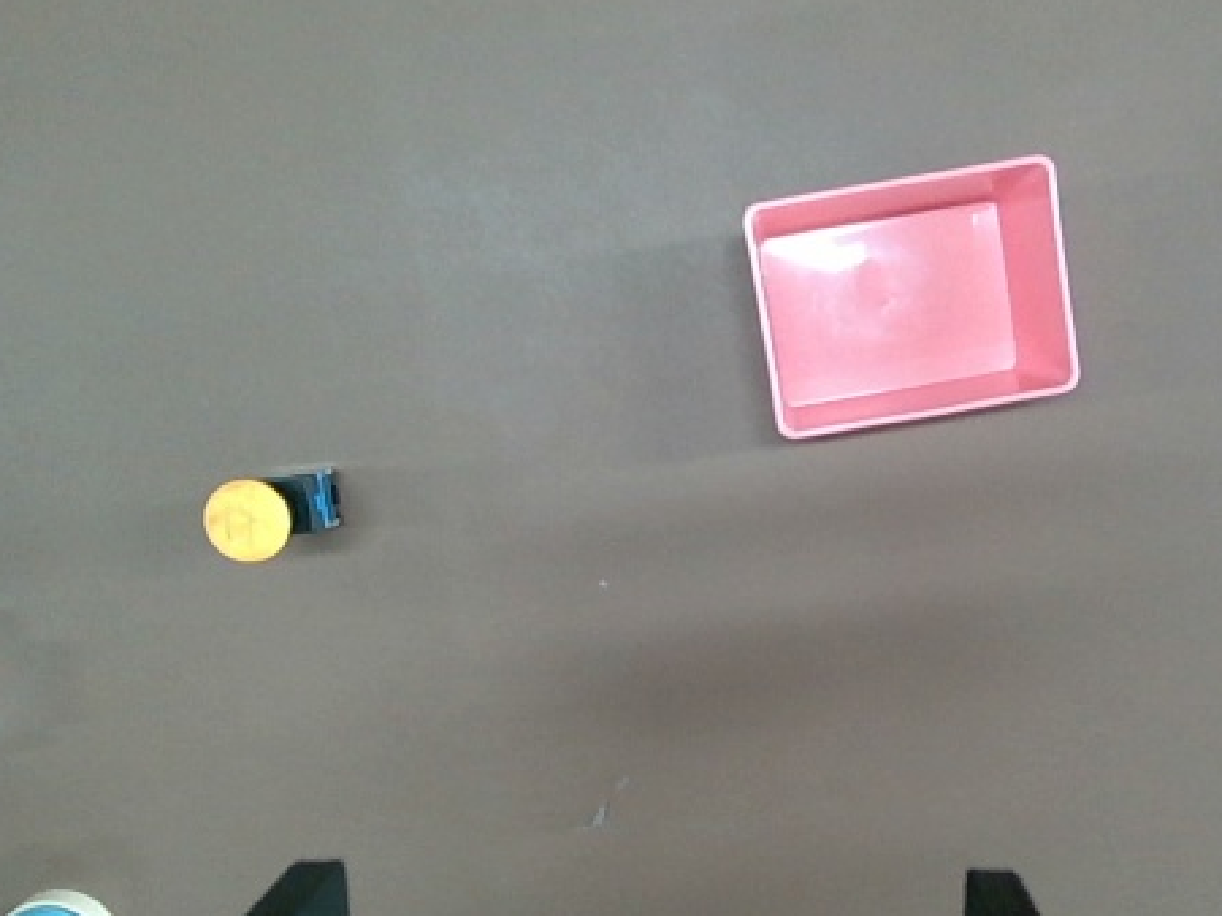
check: width of the yellow button at pixel (x=245, y=510) < 2 cm?
=> No
At what distance from the camera does the yellow button at pixel (x=245, y=510) appear?
=> The z-distance from the camera to the yellow button at pixel (x=245, y=510) is 48.1 cm.
How far off is the pink box at pixel (x=911, y=294) from the yellow button at pixel (x=245, y=510)?
=> The 3D distance between the yellow button at pixel (x=245, y=510) and the pink box at pixel (x=911, y=294) comes to 34.5 cm.
